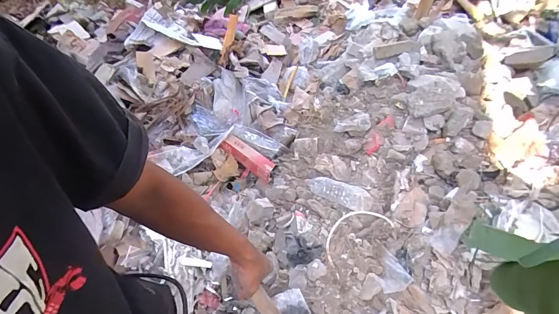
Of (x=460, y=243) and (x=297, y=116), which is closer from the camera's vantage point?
(x=460, y=243)

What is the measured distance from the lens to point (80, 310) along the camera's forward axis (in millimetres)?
246

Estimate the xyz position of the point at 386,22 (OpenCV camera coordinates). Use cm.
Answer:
(71.9, -90.1, 219.8)

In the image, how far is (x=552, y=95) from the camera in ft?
5.931

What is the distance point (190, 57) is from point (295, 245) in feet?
4.411

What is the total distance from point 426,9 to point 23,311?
2637 millimetres

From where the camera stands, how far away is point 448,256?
45.11 inches

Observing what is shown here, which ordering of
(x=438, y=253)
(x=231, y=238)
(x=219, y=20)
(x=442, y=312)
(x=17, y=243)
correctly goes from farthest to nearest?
(x=219, y=20) > (x=438, y=253) > (x=442, y=312) > (x=231, y=238) > (x=17, y=243)

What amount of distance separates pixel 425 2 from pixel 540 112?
1.120m

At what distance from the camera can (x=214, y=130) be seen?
68.32 inches

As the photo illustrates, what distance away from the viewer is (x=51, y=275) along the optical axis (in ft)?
0.727

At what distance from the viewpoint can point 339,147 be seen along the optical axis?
1.622 m

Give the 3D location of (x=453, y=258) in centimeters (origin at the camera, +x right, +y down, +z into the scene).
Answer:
(60.3, 35.3, 113.5)

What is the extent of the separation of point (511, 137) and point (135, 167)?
5.408ft

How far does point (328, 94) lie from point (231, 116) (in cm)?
58.9

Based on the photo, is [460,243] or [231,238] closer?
[231,238]

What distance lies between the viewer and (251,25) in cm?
251.0

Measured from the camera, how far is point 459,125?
1.539m

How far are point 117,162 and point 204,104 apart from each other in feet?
5.311

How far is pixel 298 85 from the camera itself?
6.760 ft

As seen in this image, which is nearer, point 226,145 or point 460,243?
point 460,243

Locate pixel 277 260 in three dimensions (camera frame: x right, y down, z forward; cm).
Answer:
(-0.6, 39.3, 123.8)

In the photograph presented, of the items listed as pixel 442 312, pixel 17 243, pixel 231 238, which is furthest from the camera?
pixel 442 312
